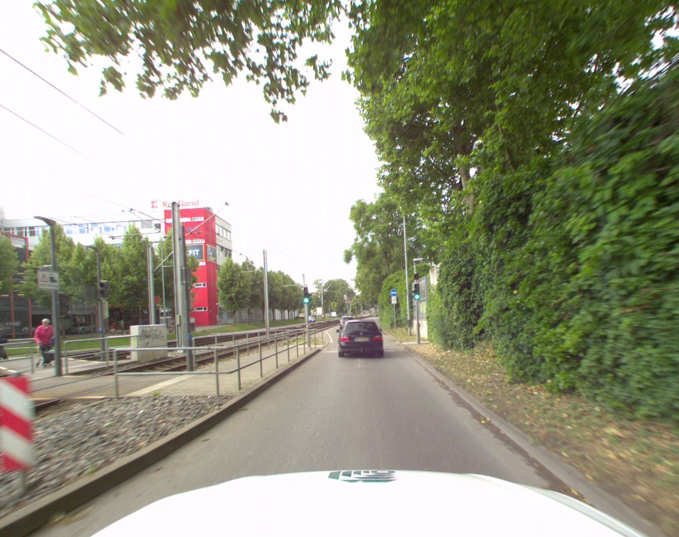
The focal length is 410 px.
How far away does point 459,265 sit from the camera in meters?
13.1

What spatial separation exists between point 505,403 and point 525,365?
1.09 meters

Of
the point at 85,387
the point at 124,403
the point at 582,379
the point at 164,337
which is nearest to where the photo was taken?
the point at 582,379

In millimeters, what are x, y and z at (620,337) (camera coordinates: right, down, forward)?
(2822, 687, 3936)

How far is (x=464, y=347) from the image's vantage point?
12803mm

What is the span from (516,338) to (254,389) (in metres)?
5.06

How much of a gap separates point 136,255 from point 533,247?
160 feet

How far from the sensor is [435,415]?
622 centimetres

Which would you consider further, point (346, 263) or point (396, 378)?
point (346, 263)

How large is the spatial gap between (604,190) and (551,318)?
6.73ft

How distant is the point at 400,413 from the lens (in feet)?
20.7

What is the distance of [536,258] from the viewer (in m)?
5.51

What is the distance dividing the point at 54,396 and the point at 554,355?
30.0ft

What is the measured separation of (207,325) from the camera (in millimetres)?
78327

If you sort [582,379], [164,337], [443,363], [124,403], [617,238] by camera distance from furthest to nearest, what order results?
[164,337], [443,363], [124,403], [582,379], [617,238]

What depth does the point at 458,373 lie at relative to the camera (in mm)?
9306

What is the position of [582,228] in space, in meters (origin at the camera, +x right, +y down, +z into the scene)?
(2.56, -0.40, 4.26)

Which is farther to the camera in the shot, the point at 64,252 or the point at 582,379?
the point at 64,252

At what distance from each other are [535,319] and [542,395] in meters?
1.17

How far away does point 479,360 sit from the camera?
1066 cm

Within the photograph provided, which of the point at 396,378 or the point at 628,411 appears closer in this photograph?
the point at 628,411

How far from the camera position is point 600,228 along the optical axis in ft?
13.6

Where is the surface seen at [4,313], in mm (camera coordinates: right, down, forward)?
(-37002, 5191, 46766)
